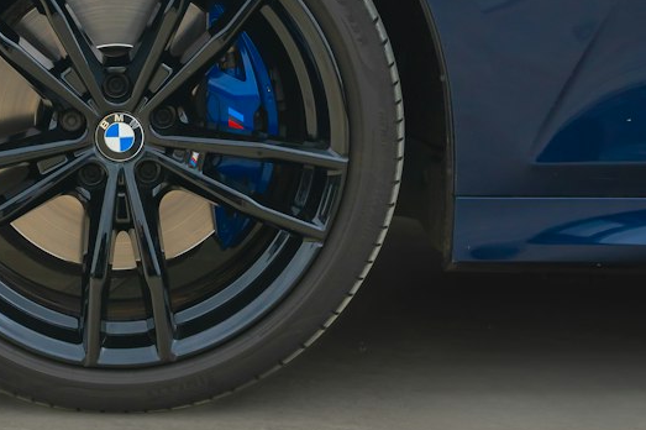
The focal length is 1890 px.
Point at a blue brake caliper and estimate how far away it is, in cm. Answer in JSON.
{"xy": [241, 116], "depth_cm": 223.8}
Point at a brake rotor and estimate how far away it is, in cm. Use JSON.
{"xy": [22, 109], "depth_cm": 224.8}
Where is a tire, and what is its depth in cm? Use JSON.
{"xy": [115, 131], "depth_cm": 215.2}
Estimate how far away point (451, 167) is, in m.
2.163
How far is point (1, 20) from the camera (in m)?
2.178
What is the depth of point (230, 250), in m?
2.221
